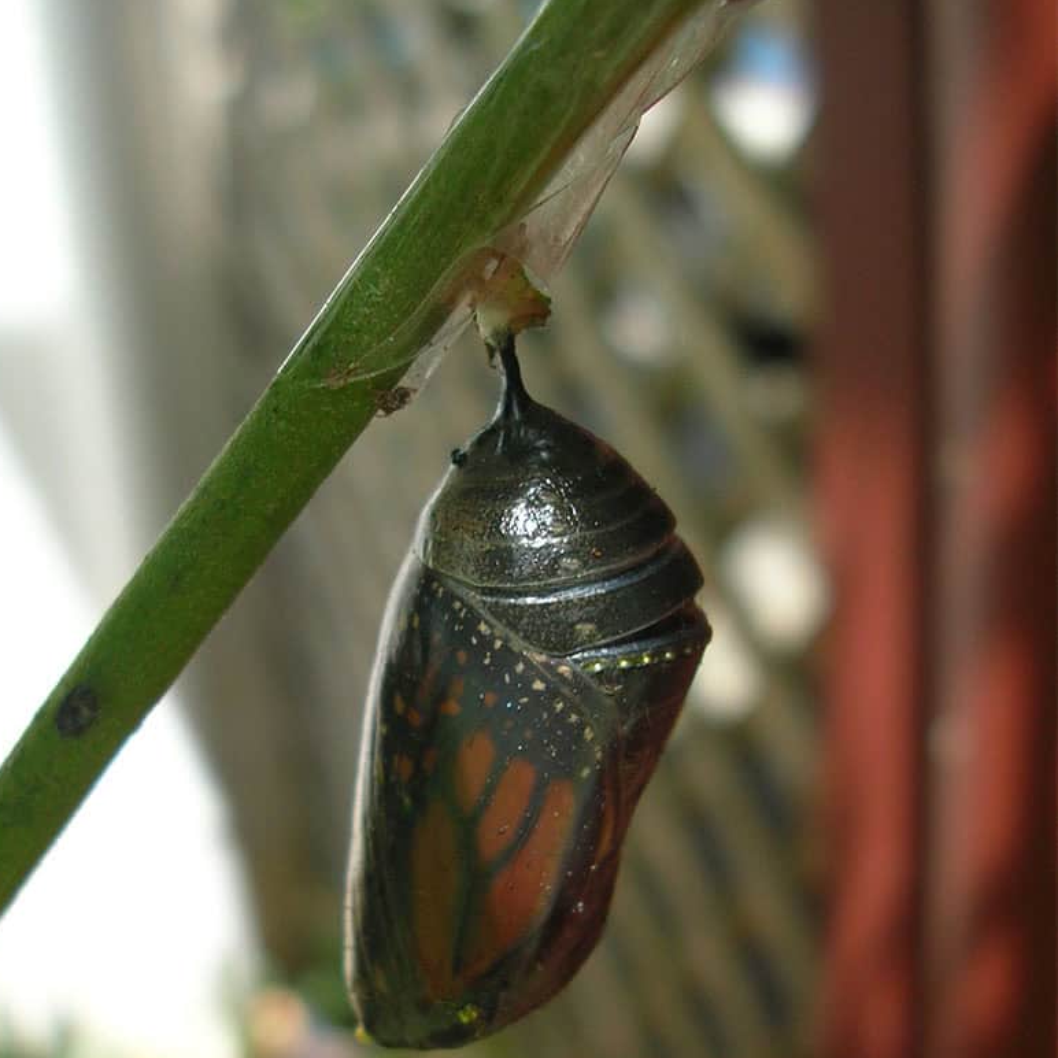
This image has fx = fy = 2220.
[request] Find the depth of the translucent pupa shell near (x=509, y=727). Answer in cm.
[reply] 8.7 cm
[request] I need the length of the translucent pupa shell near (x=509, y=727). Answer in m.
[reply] 0.025 m
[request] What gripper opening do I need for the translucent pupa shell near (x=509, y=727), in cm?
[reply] 1.1 cm
